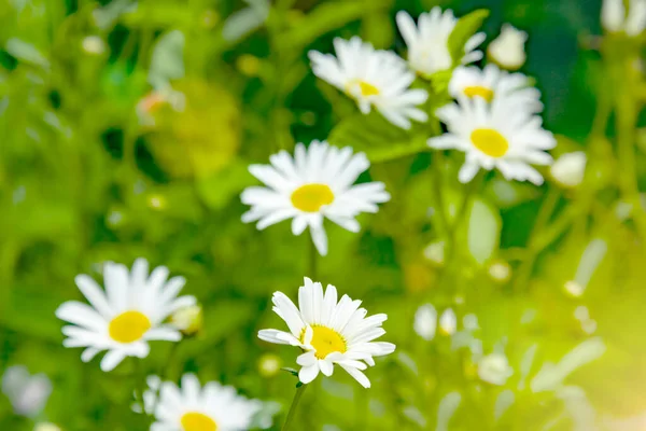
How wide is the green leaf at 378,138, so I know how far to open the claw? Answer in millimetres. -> It's about 16mm across.
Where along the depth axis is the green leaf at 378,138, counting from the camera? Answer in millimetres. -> I'd estimate 382mm.
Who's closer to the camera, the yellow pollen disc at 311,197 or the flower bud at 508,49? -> The yellow pollen disc.
